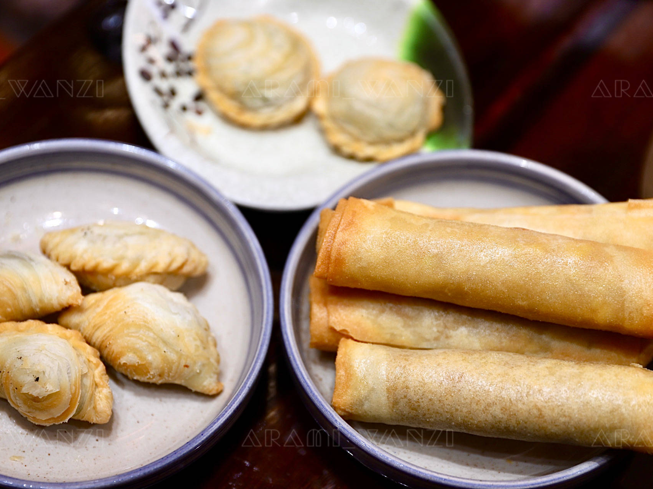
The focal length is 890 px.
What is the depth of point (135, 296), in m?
0.322
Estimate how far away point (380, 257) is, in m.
0.308
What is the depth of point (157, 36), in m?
0.430
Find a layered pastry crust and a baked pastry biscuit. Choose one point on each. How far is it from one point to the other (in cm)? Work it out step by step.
Layered pastry crust: at (378, 108), depth: about 43.2 cm
Baked pastry biscuit: at (35, 371), depth: about 29.1 cm
Difference in the image plane: about 16.6 cm
Depth difference = 43.2 - 29.1 = 14.1 cm
Total distance = sqrt(difference in the image plane^2 + depth difference^2) = sqrt(16.6^2 + 14.1^2) = 21.8 cm
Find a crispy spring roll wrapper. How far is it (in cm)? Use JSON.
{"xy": [457, 327], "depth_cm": 31.8}
